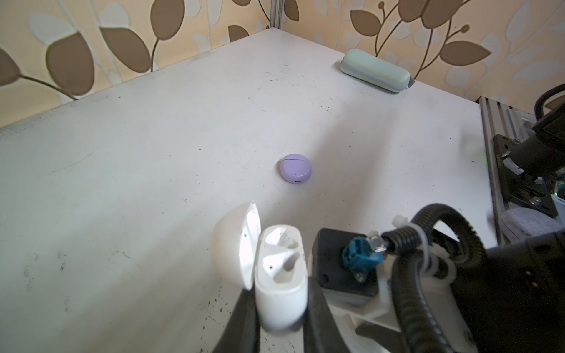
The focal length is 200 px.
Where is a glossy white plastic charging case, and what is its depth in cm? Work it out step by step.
Position in the image: (281, 275)
Edge pixels: (227, 213), (305, 309)
Span in pixels = sqrt((305 - 227)^2 + (309 - 213)^2) = 124 px
True span ≈ 4.9 cm
Depth = focal length * true span / span in pixels = 200 * 4.9 / 124 = 7.9 cm
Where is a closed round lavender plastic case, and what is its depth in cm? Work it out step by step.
Position in the image: (296, 168)
Edge pixels: (278, 168), (312, 168)
Span in pixels = 312 - 278 = 34 px
True span ≈ 5.1 cm
Depth = focal length * true span / span in pixels = 200 * 5.1 / 34 = 30.0 cm
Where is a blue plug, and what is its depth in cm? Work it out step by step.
Position in the image: (361, 259)
Edge pixels: (347, 244), (372, 270)
Span in pixels = sqrt((372 - 347)^2 + (270 - 244)^2) = 36 px
True span ≈ 1.8 cm
Depth = focal length * true span / span in pixels = 200 * 1.8 / 36 = 10.0 cm
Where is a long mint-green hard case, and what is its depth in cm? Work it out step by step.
Position in the image: (374, 69)
Edge pixels: (343, 58), (410, 85)
Span in pixels = sqrt((410 - 343)^2 + (85 - 58)^2) = 72 px
True span ≈ 18.6 cm
Depth = focal length * true span / span in pixels = 200 * 18.6 / 72 = 51.7 cm
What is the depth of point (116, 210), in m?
0.24
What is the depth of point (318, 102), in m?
0.45
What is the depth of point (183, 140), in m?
0.33
